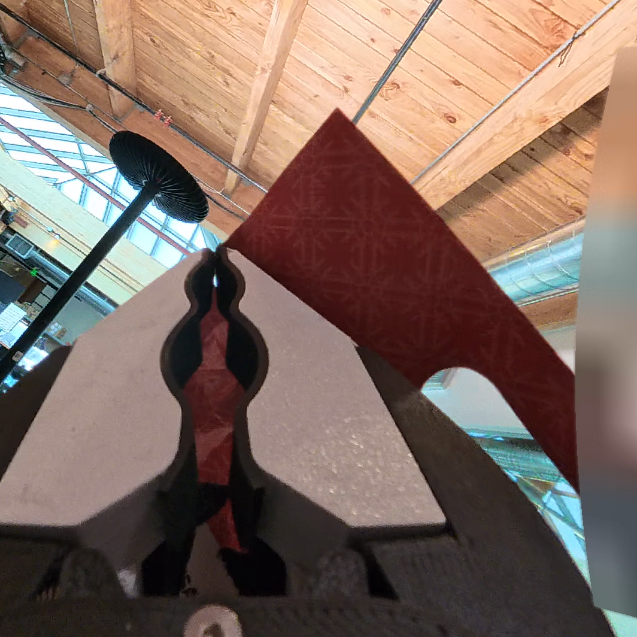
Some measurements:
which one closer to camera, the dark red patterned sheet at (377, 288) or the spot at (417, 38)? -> the dark red patterned sheet at (377, 288)
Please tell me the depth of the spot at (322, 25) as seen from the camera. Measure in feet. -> ~8.8 feet
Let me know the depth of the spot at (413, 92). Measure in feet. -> ~9.3 feet
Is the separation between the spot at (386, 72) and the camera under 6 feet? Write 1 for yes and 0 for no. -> 0
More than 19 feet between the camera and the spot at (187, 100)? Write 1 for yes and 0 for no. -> 0
